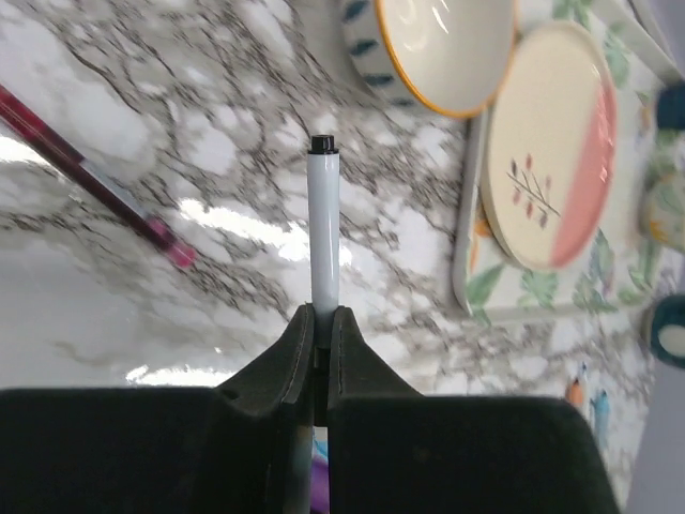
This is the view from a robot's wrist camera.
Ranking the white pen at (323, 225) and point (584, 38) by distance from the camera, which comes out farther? point (584, 38)
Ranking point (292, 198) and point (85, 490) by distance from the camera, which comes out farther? point (292, 198)
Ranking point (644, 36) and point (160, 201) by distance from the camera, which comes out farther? point (644, 36)
